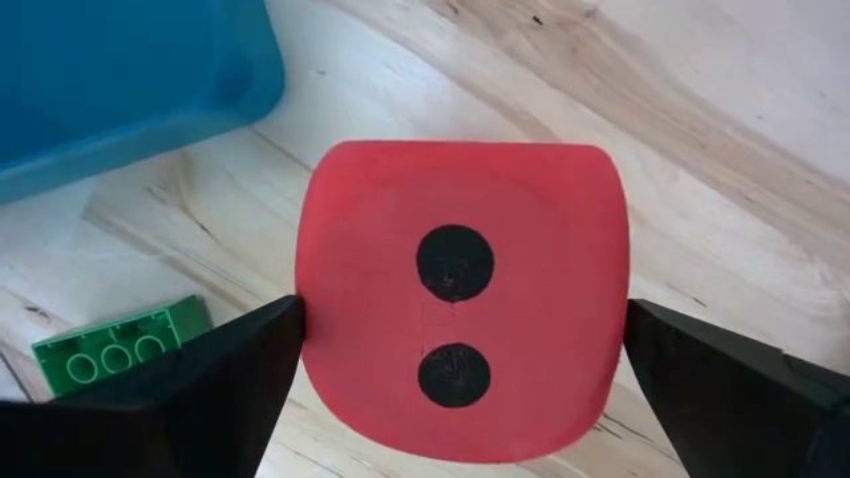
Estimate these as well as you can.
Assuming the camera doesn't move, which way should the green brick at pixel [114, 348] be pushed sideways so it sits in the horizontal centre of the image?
Right
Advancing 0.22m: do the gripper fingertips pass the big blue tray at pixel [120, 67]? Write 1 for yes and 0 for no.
1
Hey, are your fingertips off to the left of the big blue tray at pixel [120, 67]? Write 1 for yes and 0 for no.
0
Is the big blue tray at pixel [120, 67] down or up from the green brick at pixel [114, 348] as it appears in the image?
Up
